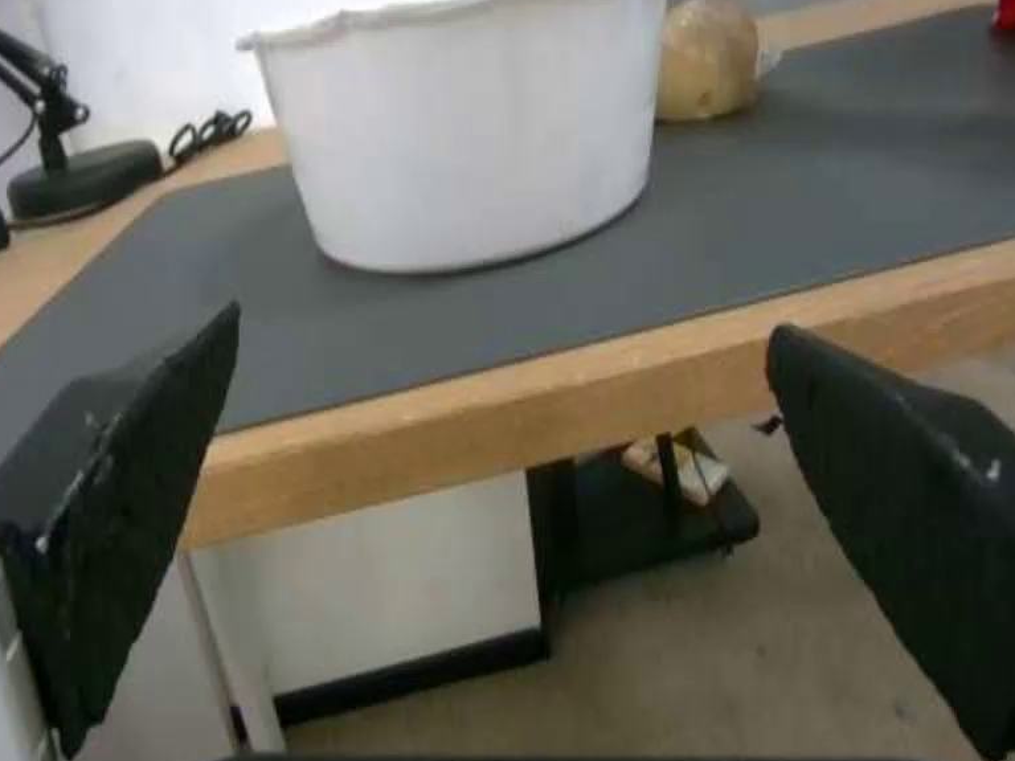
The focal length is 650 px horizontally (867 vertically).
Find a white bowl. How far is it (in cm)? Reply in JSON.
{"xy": [466, 119], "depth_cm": 27.1}
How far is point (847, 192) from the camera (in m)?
0.302
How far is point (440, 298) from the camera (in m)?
0.296
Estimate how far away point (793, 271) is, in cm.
25.6
